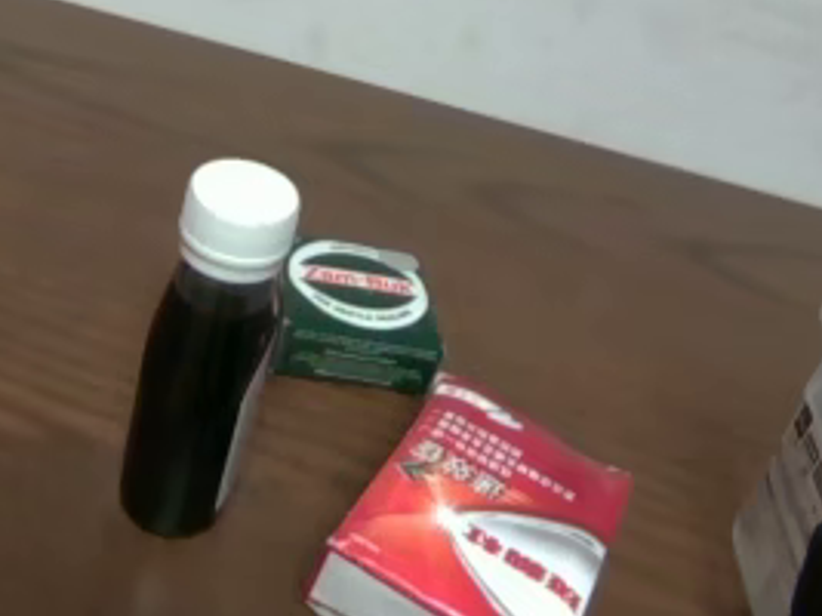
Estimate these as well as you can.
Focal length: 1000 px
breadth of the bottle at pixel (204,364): 3.4 centimetres
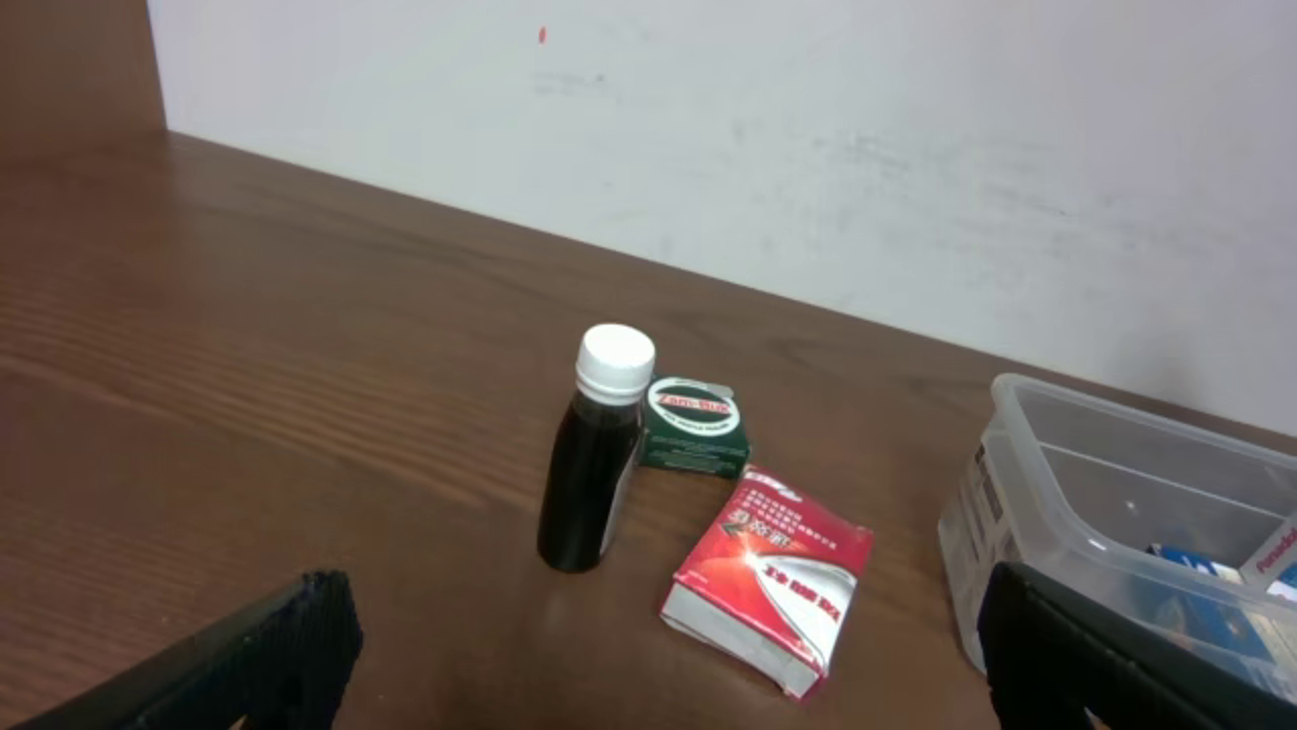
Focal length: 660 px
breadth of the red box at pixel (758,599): 6.5 centimetres
